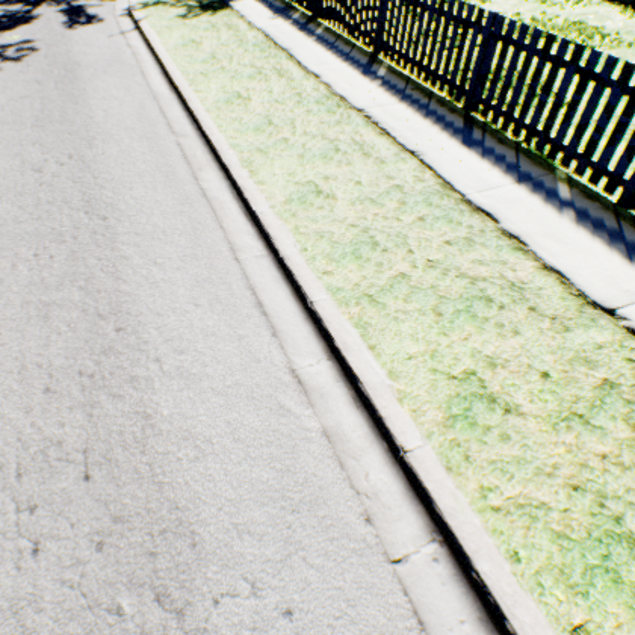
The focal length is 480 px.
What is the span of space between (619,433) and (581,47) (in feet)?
12.9

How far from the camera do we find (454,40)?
646cm

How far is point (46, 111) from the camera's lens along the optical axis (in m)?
6.21

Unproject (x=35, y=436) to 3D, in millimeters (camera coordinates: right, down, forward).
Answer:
(-1849, 766, 3076)

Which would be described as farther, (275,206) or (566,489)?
(275,206)

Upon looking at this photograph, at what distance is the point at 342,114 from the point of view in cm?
633

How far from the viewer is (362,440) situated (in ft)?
10.8

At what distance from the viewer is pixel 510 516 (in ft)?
9.69

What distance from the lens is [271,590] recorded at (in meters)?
2.68

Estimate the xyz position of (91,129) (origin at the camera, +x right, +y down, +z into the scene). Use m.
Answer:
(-3.03, -2.52, 5.92)

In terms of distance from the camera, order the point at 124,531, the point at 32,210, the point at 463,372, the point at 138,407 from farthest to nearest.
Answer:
the point at 32,210 → the point at 463,372 → the point at 138,407 → the point at 124,531

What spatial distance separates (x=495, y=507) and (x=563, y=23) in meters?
10.6

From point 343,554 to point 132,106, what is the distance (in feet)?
20.7

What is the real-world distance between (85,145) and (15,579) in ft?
16.0

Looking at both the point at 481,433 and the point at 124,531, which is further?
the point at 481,433

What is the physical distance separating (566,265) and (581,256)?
0.23 meters

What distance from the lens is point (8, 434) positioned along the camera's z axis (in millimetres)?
3062

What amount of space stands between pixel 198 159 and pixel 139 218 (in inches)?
51.4

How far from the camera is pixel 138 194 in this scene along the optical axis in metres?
4.98

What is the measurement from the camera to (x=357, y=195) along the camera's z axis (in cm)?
501

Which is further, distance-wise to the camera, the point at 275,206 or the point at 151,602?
the point at 275,206

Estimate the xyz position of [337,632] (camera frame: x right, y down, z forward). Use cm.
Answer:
(8, 152, 260)

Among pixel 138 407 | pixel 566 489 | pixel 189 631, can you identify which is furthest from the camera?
pixel 138 407
